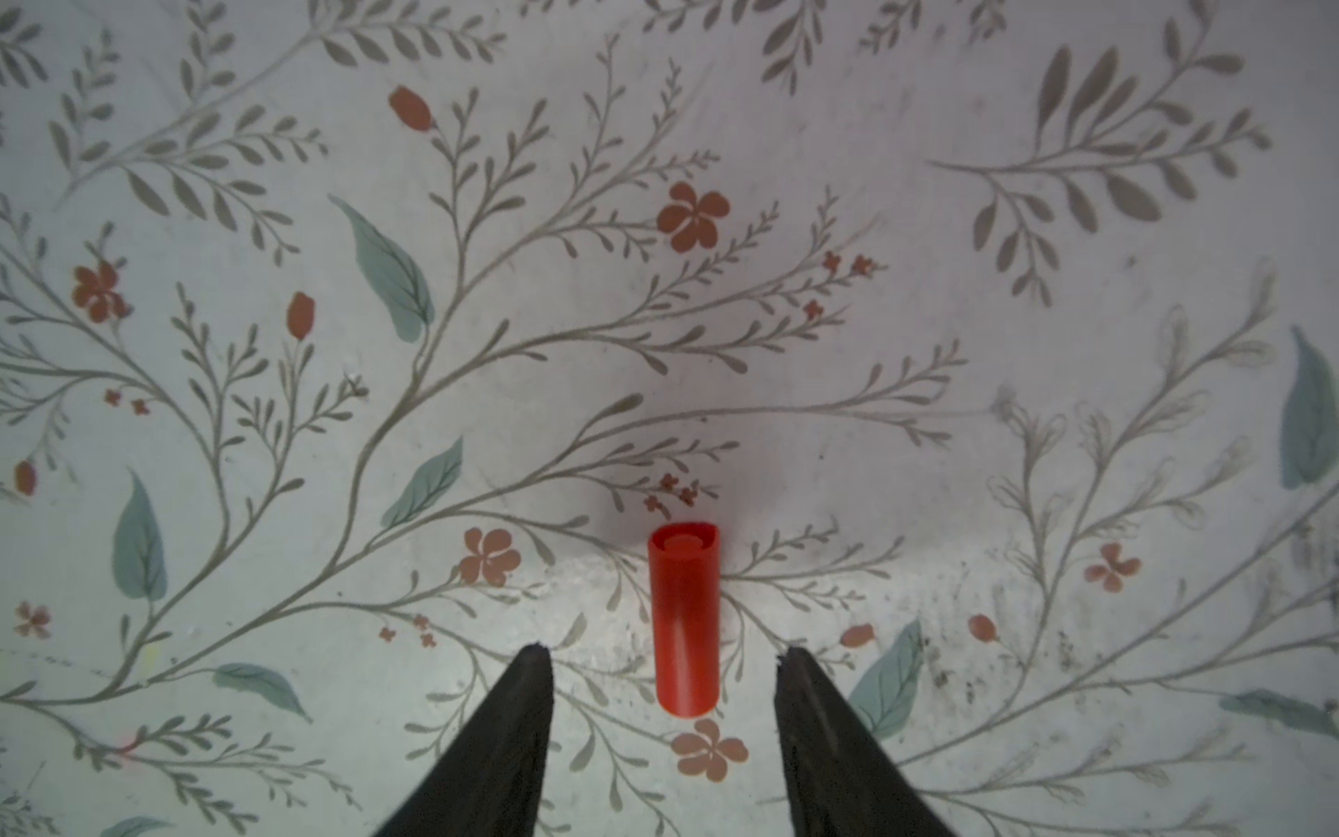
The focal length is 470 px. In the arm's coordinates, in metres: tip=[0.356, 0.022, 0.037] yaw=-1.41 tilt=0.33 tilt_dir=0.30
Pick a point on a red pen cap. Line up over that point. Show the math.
Red pen cap: pixel (685, 545)
Spot straight below the gripper: (662, 643)
Gap right in the picture ≈ 0.005 m
Gap up in the picture ≈ 0.019 m
Picture right, in the arm's axes = (cos(yaw), sin(yaw)) = (cos(-1.41), sin(-1.41)) = (0.160, -0.987)
Picture up, in the arm's axes = (-sin(yaw), cos(yaw)) = (0.987, 0.160)
Move = gap right * picture right + gap up * picture up = 0.005 * (0.160, -0.987) + 0.019 * (0.987, 0.160) = (0.020, -0.002) m
Goal = tip + move = (0.356, 0.022) + (0.020, -0.002) = (0.376, 0.020) m
Distance to move = sqrt(0.020^2 + (-0.002)^2) = 0.02010 m
Lined up before moving (within 0.02 m)? 0.02010 >= 0.02, so no
